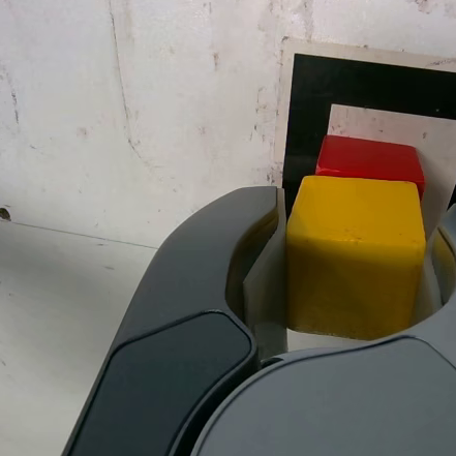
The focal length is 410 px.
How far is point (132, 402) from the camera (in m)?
0.063
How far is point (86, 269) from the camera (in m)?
0.252
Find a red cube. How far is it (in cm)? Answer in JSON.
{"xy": [354, 158], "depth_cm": 15.3}
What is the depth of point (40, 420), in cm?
35.9
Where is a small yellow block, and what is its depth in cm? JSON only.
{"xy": [352, 299], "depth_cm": 11.1}
